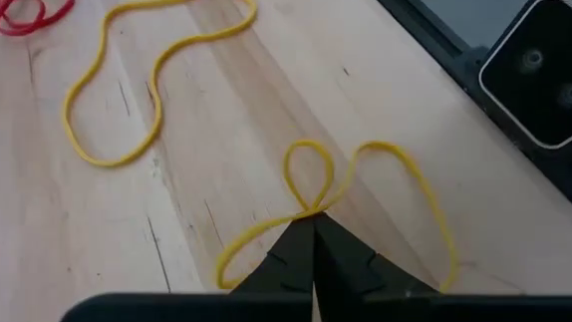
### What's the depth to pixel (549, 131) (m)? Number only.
0.121

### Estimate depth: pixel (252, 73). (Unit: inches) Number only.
6.4

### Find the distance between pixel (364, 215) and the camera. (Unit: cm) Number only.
12.8

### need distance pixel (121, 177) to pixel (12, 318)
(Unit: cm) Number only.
6.2

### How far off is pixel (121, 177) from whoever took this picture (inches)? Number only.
5.4

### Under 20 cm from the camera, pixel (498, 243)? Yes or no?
yes

